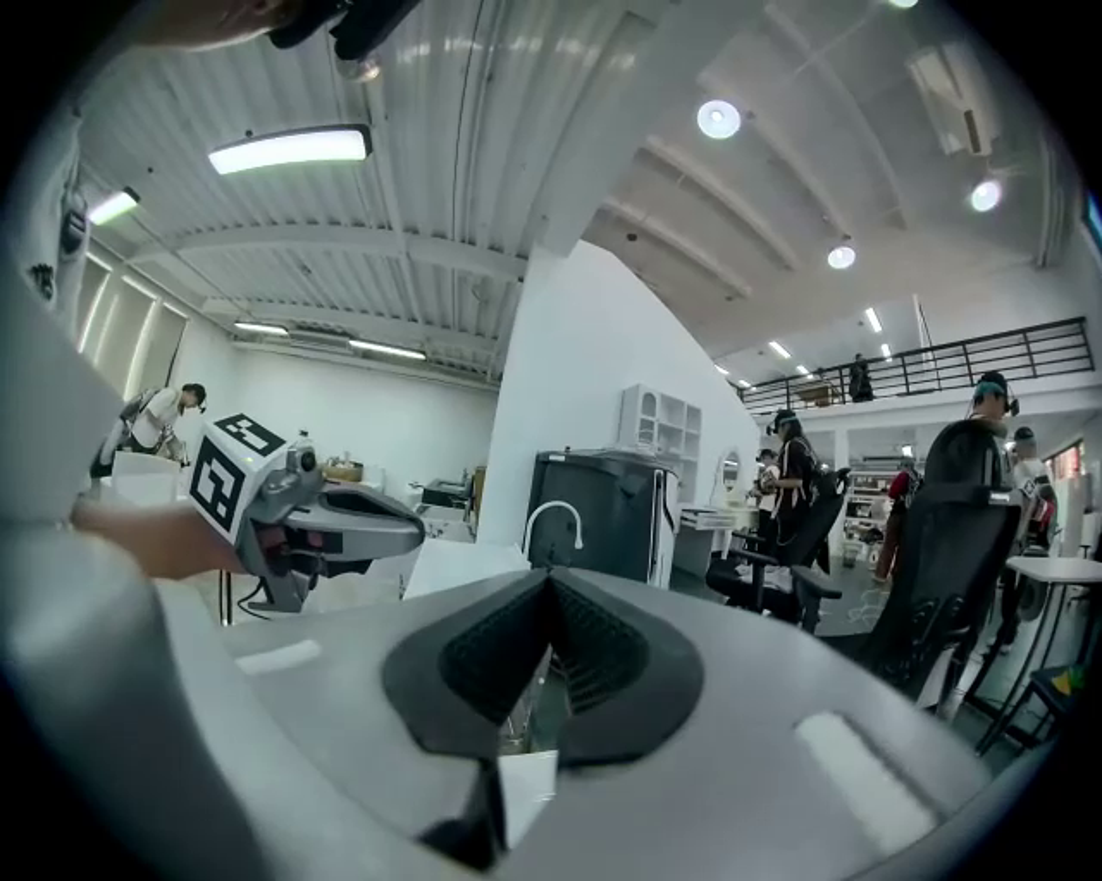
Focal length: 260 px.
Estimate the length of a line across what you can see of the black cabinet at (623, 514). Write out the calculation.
Real size ≈ 80.1 cm
Edge pixels: (529, 499), (679, 524)
Size in the image = √((679 - 529)² + (524 - 499)²) = 152 px
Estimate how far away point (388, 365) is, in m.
3.886
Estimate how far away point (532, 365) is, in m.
1.560
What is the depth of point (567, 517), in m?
1.131
